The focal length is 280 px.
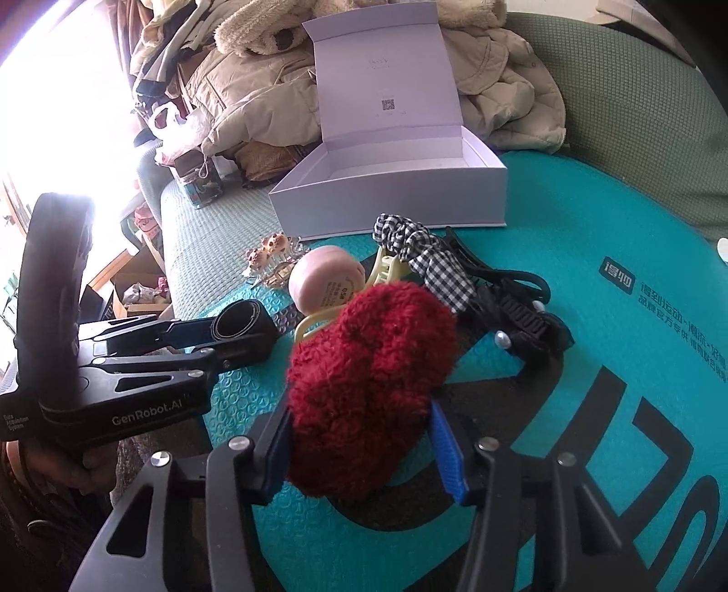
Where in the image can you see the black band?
(241, 321)

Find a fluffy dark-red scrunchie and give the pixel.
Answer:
(371, 378)

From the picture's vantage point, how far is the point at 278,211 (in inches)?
10.17

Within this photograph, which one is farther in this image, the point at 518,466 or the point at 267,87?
the point at 267,87

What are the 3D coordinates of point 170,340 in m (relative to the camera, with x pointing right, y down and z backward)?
(-0.132, 0.018, -0.161)

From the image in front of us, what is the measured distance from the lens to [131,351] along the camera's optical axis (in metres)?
0.137

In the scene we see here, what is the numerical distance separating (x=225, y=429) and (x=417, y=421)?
12.5cm

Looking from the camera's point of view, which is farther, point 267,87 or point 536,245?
point 267,87

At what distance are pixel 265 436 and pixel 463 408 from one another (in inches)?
4.22

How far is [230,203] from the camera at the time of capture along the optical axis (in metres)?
0.443

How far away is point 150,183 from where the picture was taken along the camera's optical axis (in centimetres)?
80.1

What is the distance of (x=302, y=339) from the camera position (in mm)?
177

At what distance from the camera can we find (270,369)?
181 mm

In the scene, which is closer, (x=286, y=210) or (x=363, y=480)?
(x=363, y=480)

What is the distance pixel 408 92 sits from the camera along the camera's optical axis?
0.332m

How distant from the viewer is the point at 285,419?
0.095 metres

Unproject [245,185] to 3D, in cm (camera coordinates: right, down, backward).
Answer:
(-21.9, -24.5, -45.4)

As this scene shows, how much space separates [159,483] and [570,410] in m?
0.191

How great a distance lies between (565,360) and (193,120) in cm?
76.7
